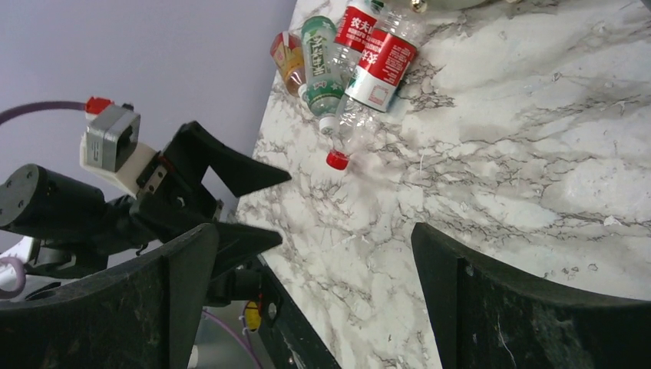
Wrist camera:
In the camera image, which side of the bottle at (398, 31), right or left, is the one farther from the gripper?
right
Suppose a hand presses on the camera-view left side of the bottle at (398, 31) and shoves it sideways; will the bottle at (398, 31) go toward the gripper or away from the gripper?
away from the gripper
